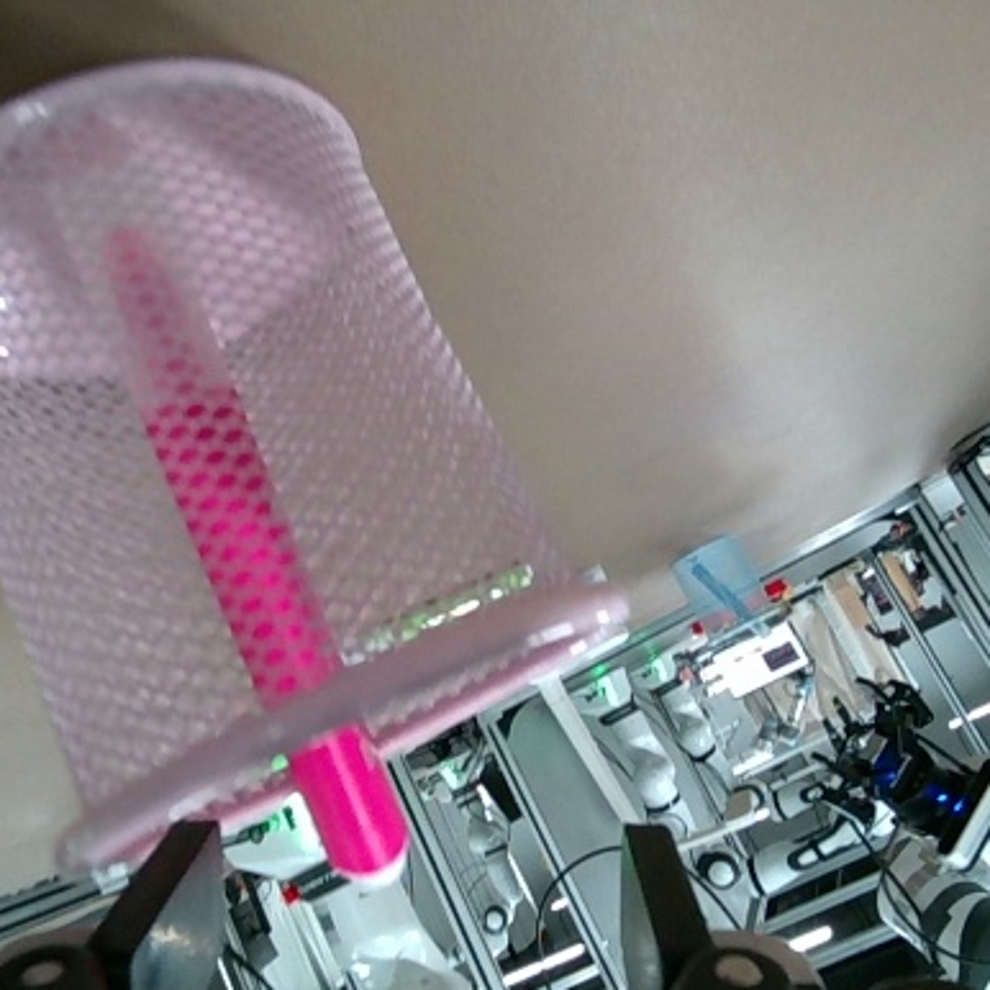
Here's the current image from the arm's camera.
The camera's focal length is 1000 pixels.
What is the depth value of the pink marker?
I'd estimate 127 millimetres.
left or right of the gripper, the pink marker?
Going by the photo, left.
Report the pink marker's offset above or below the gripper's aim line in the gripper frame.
Approximately 75 millimetres up.
